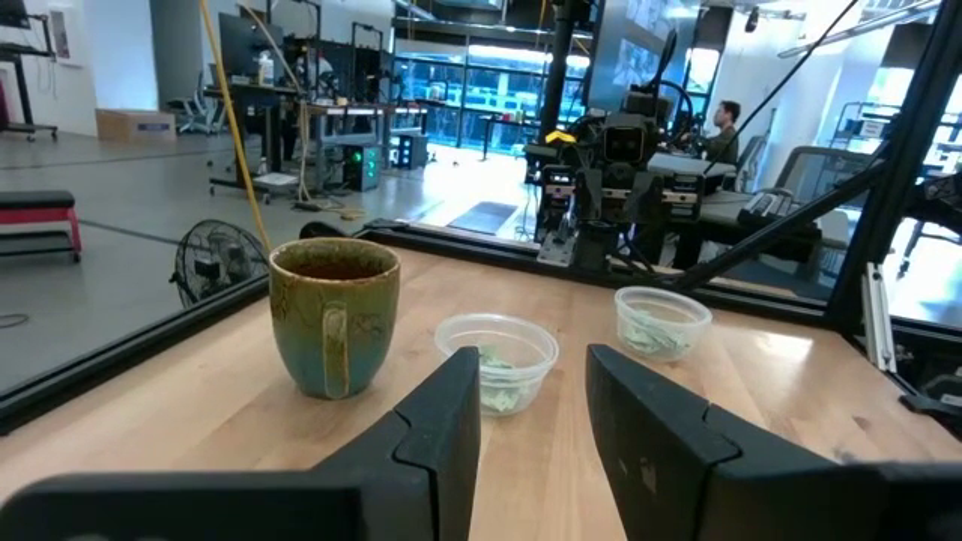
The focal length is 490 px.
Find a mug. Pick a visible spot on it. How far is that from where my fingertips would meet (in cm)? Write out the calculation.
Where the fingertips would meet: pixel (530, 360), depth ~ 11.0 cm
Mug: pixel (338, 322), depth ~ 34.2 cm
Forward = object depth - fingertip depth = 34.2 - 11.0 = 23.2 cm
Right of the fingertips ~ -11.3 cm
Down from the fingertips ~ 1.4 cm
Straight-line distance = sqrt(forward**2 + right**2 + down**2) = sqrt(23.2**2 + (-11.3)**2 + 1.4**2) = 25.8 cm
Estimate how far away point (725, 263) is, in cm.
73.9
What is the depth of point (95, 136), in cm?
528.1
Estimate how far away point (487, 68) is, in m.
4.660
